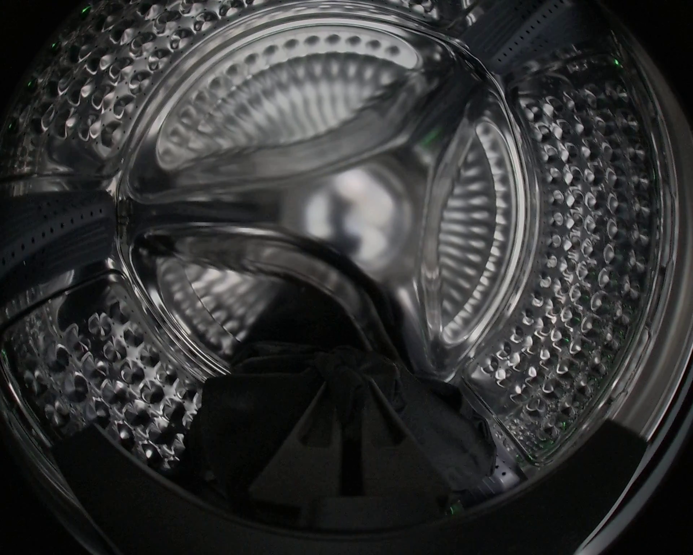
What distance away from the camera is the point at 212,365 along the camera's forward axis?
17.8 centimetres

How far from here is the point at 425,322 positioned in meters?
0.175

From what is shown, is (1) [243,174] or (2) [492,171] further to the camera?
(2) [492,171]

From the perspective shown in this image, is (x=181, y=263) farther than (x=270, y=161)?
Yes

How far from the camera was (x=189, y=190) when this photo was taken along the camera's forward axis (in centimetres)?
12.2

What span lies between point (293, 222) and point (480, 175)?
0.199 metres

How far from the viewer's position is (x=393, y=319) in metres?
0.161

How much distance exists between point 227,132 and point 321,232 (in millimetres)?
117

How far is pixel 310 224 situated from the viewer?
13.2cm

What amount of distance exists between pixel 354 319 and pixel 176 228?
18.0 cm

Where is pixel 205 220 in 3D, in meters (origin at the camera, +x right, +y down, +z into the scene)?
(-0.116, -0.046, 0.129)

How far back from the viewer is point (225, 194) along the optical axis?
0.123m

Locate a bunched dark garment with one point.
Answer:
(433, 426)

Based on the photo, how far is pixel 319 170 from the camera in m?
0.118

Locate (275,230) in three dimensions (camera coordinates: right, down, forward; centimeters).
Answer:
(-5.2, -3.4, 13.1)

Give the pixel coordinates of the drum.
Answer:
(578, 216)

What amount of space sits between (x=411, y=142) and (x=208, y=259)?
0.194 m

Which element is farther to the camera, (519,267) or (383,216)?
(519,267)

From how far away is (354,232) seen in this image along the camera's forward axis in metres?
0.136
